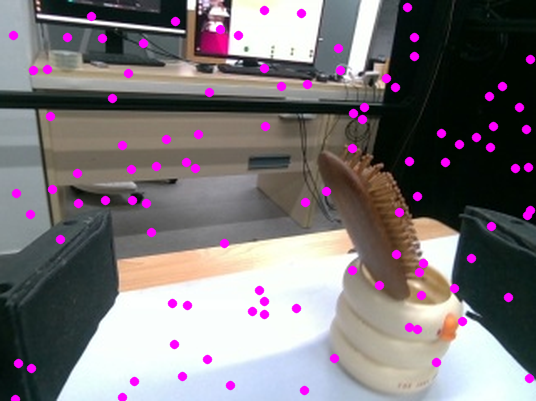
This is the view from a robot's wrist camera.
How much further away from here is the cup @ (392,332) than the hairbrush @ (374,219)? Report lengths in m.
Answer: 0.05m
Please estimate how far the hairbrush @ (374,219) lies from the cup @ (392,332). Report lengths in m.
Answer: 0.12m
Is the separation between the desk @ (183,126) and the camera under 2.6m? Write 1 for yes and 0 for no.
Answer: 1
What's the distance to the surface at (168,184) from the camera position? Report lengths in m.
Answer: 2.21m
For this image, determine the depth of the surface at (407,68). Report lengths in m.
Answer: 1.43m
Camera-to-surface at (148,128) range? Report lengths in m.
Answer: 1.37m
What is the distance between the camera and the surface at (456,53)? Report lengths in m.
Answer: 1.39m
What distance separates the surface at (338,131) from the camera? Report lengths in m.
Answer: 1.77m
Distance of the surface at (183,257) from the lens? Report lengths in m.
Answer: 0.51m
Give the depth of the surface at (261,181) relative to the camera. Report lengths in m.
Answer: 2.29m
